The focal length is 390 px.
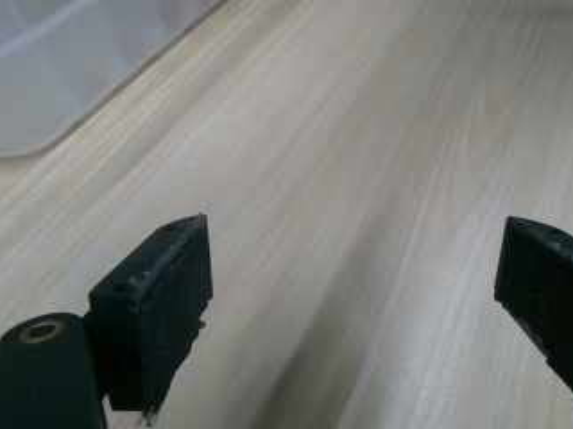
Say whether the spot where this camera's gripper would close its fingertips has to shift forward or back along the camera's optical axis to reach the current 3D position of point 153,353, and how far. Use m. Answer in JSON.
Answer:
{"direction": "back", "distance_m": 0.041}

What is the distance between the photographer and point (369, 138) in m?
0.18

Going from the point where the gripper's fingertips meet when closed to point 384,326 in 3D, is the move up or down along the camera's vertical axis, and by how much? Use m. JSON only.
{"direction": "down", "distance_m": 0.035}

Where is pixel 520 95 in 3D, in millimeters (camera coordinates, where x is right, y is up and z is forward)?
(133, 68, 210)

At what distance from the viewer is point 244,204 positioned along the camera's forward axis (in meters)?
0.16

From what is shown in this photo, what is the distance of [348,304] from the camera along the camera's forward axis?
144mm

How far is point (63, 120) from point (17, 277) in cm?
5.9

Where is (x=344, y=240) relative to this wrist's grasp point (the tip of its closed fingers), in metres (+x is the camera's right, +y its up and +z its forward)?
(0.004, -0.004, 0.045)

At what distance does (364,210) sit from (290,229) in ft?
0.11

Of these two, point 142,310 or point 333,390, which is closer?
point 142,310

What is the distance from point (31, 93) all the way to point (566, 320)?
15.8 centimetres

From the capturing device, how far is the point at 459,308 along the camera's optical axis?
0.483 ft

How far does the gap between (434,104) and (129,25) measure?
0.14 metres

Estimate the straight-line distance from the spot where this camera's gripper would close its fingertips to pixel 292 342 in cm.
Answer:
4.9

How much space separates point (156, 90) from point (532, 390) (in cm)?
19.7

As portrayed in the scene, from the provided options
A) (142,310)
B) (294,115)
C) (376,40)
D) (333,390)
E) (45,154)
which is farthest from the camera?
(376,40)

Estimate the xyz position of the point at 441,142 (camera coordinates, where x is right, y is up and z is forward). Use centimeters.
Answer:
(7.7, 3.6, 18.6)

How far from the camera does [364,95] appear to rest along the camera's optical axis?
19.4 centimetres

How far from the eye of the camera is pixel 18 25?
18.5 centimetres

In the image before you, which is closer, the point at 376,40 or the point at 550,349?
the point at 550,349

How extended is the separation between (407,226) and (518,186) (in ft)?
0.21

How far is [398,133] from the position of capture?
18.6cm

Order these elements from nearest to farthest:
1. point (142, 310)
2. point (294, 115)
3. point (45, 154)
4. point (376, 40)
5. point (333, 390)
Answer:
point (142, 310)
point (333, 390)
point (45, 154)
point (294, 115)
point (376, 40)

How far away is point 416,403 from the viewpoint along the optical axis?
13.0 cm

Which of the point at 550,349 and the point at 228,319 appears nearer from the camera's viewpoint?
the point at 550,349

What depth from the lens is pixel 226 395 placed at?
0.414 feet

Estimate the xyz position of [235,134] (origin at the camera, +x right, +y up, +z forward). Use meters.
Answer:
(-0.022, 0.035, 0.173)
